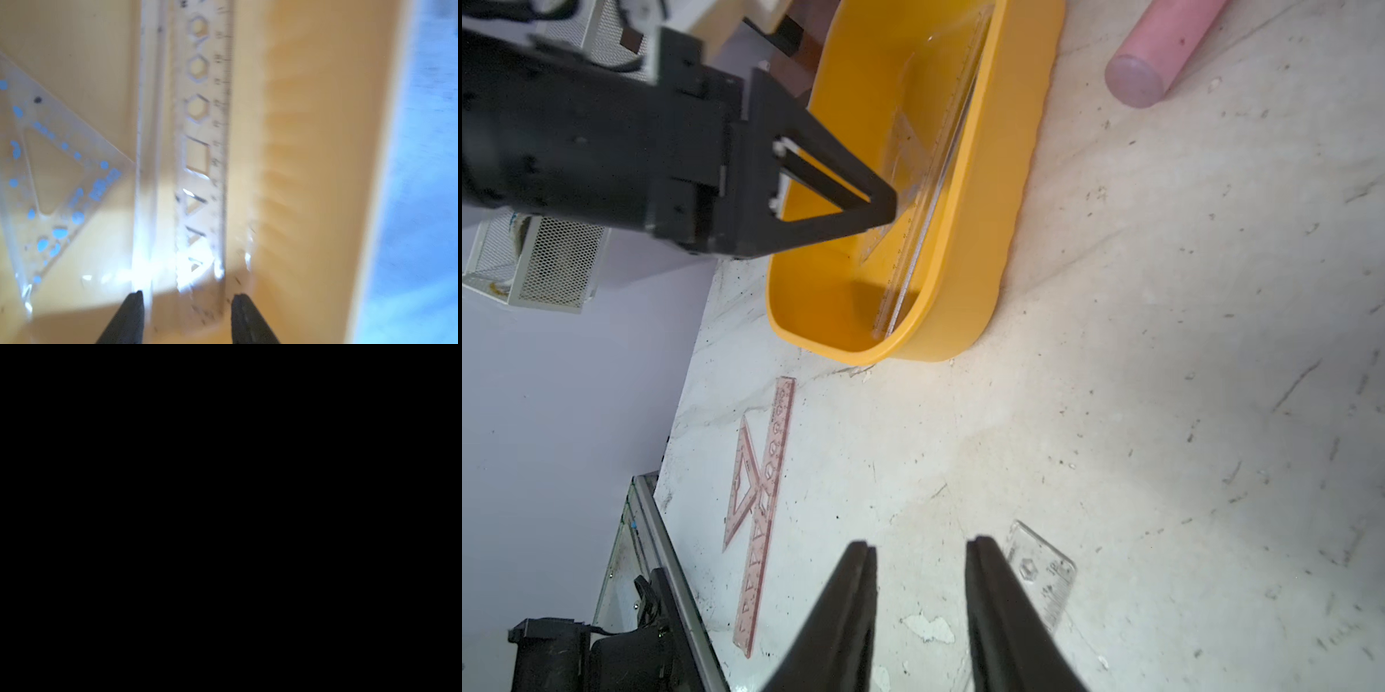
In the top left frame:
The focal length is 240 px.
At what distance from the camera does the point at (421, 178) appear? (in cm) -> About 22.7 cm.
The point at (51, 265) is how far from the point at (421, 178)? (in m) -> Roughly 0.279 m in a straight line.
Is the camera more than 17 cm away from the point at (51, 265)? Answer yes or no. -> no
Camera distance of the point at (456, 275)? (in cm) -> The depth is 29.6 cm.
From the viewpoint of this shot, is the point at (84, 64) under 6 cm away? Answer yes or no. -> no
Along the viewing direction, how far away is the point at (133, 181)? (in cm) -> The point at (133, 181) sits about 12.3 cm away.
